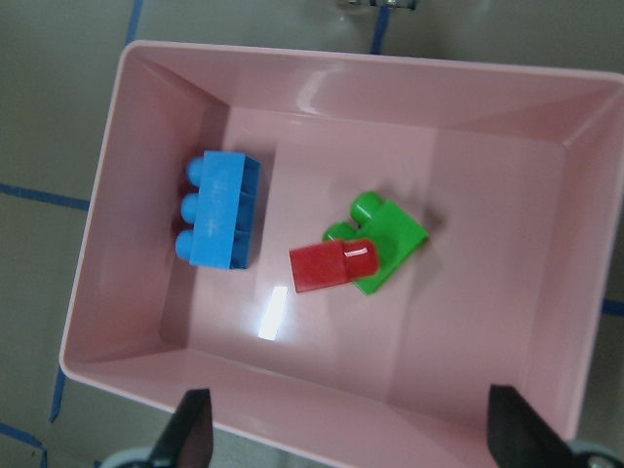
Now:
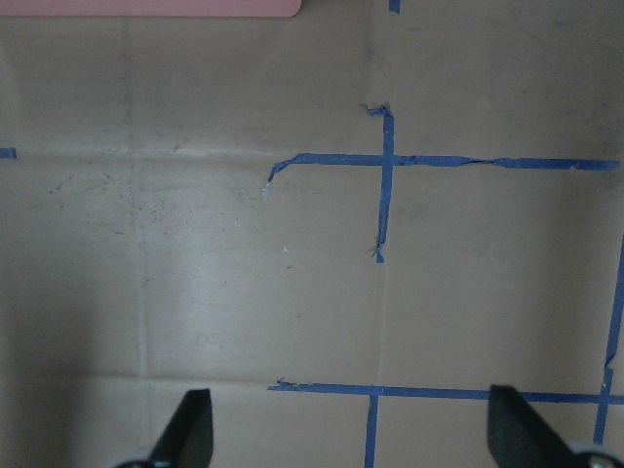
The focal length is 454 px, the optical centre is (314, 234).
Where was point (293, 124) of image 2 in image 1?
out of view
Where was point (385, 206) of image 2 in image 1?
out of view
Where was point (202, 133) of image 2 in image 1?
out of view
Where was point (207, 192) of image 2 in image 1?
out of view
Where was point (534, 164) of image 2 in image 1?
out of view
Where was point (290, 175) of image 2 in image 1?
out of view
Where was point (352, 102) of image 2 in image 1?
out of view
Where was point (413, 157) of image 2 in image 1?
out of view
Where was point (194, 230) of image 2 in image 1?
out of view
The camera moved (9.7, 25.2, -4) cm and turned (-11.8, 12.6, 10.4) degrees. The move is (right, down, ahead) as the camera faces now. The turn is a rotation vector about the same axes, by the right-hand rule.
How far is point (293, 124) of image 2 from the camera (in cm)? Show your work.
Same point in image 1: out of view, so can't triangulate
Depth by eye ≈ 43.9 cm
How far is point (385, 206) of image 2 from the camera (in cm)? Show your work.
Same point in image 1: out of view, so can't triangulate
Depth by eye ≈ 44.8 cm
